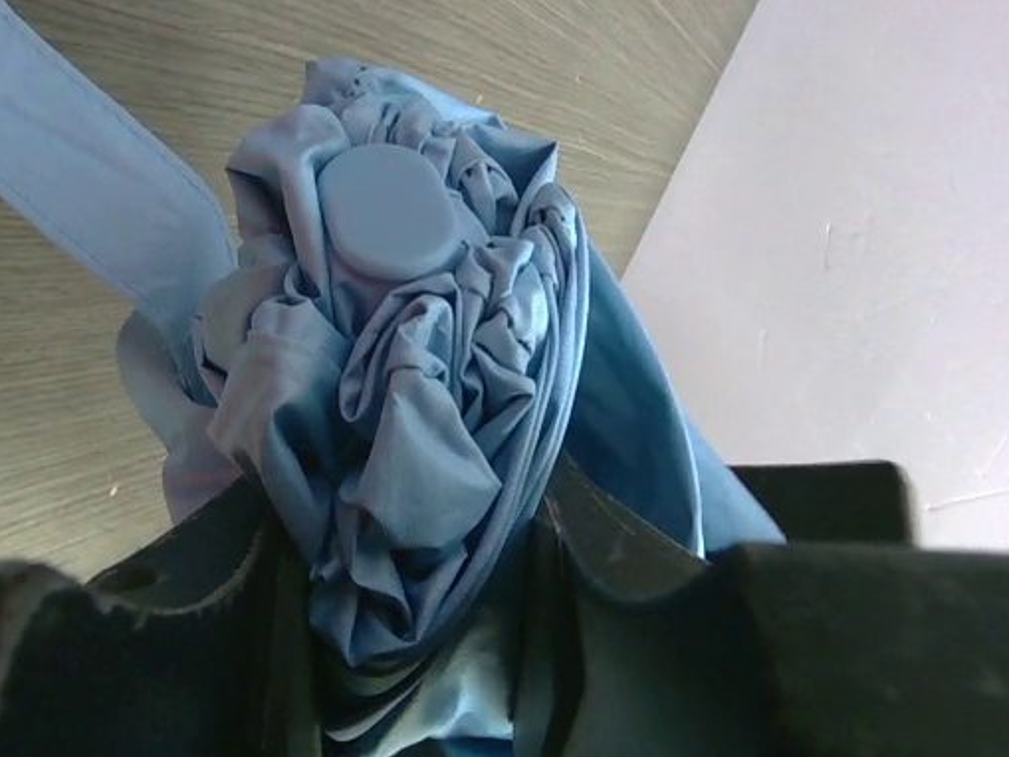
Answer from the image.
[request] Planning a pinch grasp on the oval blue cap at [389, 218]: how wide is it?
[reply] 18mm
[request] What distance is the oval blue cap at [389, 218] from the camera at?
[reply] 107mm
